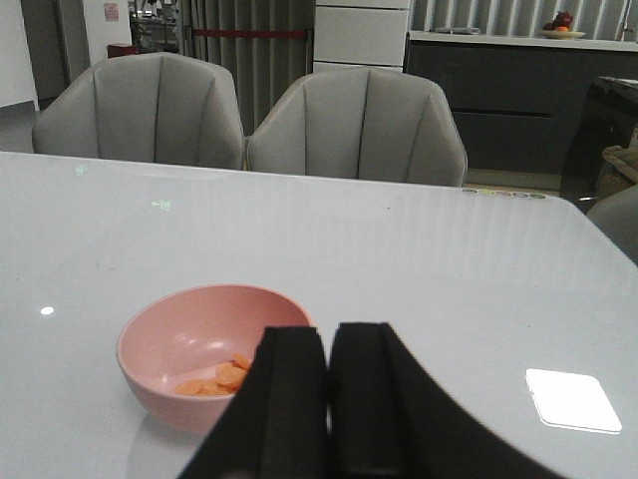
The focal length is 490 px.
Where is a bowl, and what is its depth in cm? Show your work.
Pixel: (179, 338)
Endpoints: (141, 404), (253, 287)
Size in pixels = √((253 - 141)² + (404 - 287)²) = 162 px
Real size ≈ 12.6 cm
Depth = focal length × real size / size in pixels = 490 × 12.6 / 162 = 38.1 cm
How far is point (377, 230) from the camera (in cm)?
68.0
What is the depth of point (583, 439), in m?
0.350
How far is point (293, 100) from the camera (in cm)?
113.3
